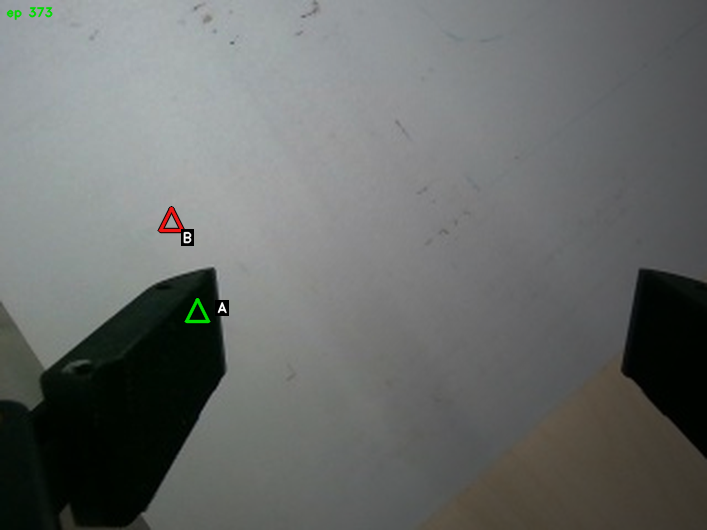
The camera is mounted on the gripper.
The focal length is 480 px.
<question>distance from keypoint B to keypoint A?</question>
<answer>205 millimetres</answer>
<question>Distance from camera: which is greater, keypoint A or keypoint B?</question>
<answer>keypoint B</answer>
